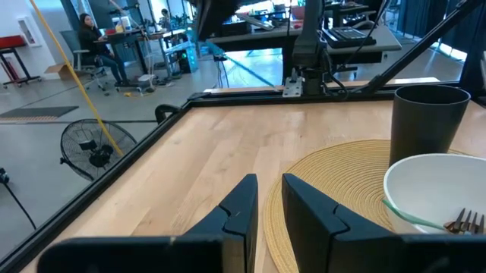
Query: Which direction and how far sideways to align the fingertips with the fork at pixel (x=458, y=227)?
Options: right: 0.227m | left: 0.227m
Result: right: 0.227m
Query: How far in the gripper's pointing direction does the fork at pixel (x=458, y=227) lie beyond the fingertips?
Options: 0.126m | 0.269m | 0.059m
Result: 0.126m
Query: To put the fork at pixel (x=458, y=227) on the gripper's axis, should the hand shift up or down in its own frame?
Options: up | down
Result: down
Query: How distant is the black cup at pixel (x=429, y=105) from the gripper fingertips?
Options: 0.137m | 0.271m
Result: 0.271m
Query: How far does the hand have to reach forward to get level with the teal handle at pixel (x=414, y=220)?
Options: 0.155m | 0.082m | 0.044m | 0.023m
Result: 0.082m
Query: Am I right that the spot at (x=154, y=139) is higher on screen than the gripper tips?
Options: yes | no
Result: yes
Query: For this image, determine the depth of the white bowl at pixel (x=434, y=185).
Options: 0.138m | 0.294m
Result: 0.294m
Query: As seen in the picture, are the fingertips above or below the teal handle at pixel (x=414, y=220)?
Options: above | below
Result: above
